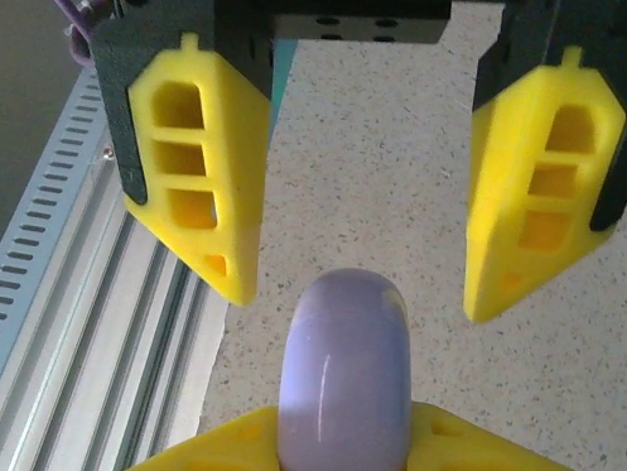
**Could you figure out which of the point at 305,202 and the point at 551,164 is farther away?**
That's the point at 305,202.

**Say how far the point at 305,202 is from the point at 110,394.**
approx 185 mm

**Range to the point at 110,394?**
Somewhere near 315 mm.

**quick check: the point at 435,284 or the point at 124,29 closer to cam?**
The point at 124,29, I think.

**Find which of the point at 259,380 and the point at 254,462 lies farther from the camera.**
I think the point at 259,380.

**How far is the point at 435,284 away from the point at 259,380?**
Around 138 mm.

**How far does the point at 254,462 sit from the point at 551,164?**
About 80 mm apart.

